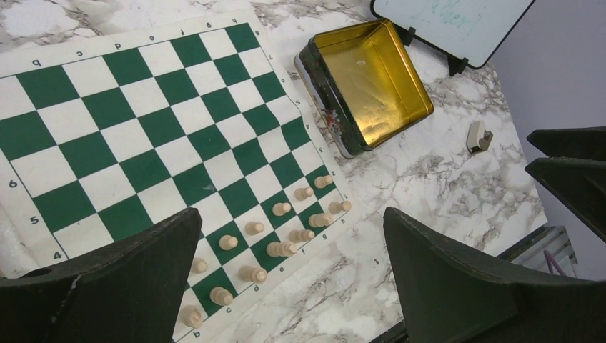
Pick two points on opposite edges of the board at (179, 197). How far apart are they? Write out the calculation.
Physical size ~ 33.4 cm
Opposite edges: (88, 38), (245, 310)
Size in the image = sqrt((245 - 88)**2 + (310 - 38)**2) = 314 px
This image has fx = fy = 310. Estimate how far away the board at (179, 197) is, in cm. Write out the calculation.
Depth = focal length * physical size / size in the image = 310 * 33.4 / 314 = 33.0 cm
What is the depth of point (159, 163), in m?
0.326
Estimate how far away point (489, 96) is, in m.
0.692
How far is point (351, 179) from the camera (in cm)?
45.1
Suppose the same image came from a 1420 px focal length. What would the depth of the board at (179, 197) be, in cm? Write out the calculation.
Depth = focal length * physical size / size in the image = 1420 * 33.4 / 314 = 151.0 cm
